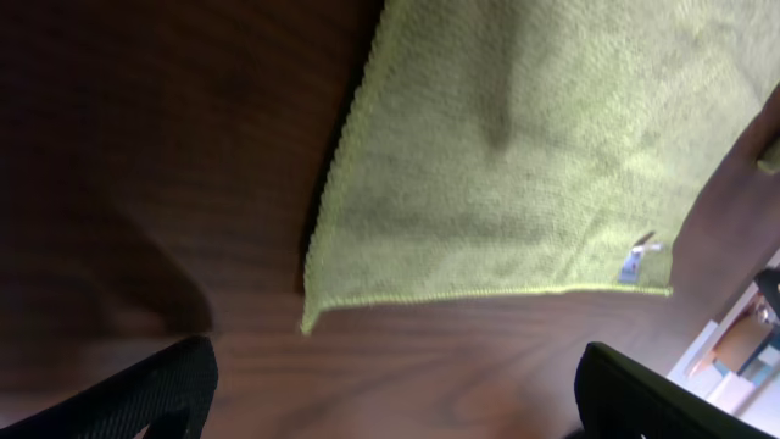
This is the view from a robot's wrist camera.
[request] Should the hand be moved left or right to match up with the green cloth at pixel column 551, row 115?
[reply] Right.
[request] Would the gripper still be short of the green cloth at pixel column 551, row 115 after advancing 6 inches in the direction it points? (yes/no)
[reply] No.
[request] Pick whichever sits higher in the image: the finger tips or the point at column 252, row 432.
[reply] The finger tips.
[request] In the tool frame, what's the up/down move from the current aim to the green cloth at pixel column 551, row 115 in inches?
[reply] Up by 1.7 inches.
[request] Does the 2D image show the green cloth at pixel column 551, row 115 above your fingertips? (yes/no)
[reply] Yes.
